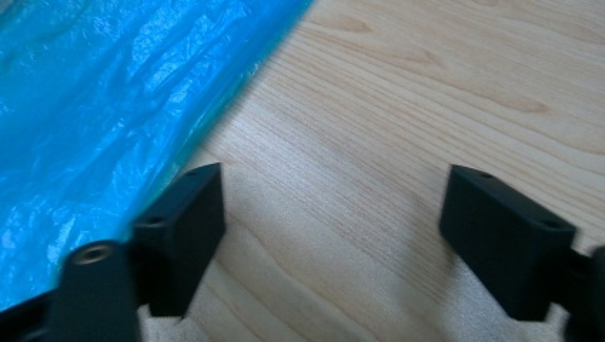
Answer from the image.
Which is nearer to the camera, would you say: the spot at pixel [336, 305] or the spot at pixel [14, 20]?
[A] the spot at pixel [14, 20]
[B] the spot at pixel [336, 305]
[B]
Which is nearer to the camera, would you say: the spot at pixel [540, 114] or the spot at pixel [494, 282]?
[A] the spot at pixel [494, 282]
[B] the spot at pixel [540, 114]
[A]
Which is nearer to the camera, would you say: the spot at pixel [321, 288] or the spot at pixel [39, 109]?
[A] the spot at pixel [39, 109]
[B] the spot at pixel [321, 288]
[B]
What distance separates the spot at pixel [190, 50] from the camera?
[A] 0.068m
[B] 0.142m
[B]
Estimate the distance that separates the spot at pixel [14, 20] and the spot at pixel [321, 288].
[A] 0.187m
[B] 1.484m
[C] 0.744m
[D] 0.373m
[A]
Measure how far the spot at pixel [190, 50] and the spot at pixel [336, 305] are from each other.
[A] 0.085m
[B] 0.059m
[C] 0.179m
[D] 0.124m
[D]
